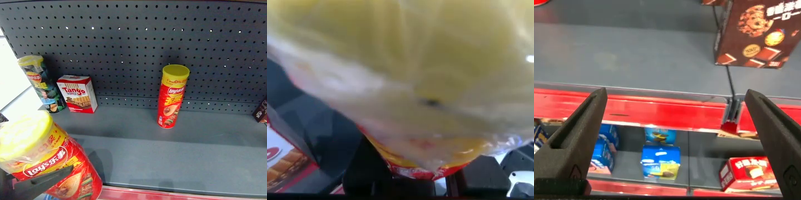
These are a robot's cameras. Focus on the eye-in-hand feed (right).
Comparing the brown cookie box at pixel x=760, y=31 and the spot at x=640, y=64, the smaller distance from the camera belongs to the brown cookie box at pixel x=760, y=31.
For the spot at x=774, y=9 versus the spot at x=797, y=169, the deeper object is the spot at x=774, y=9.
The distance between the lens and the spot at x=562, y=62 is 9.7 inches.
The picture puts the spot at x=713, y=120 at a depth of 8.6 inches.
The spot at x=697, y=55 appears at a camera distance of 10.2 inches.
